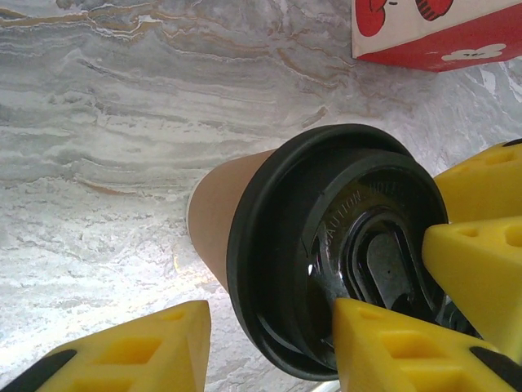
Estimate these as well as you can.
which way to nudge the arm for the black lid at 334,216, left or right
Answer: right
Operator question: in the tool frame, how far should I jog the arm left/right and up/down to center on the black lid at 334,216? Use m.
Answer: right by 0.018 m and up by 0.027 m
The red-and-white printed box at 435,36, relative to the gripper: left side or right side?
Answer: right
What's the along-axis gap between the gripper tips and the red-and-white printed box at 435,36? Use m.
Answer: about 0.137 m
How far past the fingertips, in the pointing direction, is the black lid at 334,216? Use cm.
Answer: about 1.2 cm
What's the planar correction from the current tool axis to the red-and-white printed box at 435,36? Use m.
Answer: right by 0.096 m and up by 0.076 m
